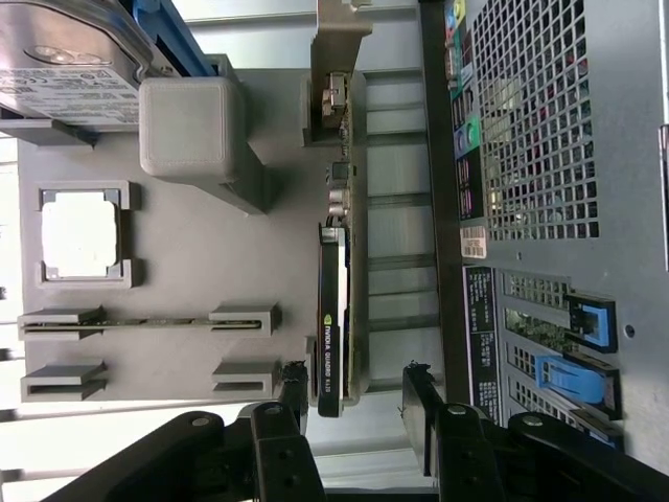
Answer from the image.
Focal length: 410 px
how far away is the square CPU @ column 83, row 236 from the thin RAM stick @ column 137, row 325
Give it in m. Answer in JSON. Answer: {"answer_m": 0.062}
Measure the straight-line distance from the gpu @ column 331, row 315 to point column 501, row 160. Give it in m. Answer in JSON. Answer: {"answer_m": 0.105}
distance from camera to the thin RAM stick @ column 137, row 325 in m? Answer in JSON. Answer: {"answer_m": 0.241}
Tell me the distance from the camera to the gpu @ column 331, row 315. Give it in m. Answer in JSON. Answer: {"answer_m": 0.188}
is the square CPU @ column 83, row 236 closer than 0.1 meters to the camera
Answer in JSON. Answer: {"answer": false}
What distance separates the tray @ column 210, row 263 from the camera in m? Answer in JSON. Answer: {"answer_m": 0.259}
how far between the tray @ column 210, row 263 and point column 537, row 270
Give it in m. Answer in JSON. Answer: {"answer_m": 0.185}
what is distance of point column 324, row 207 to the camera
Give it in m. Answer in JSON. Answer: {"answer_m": 0.259}
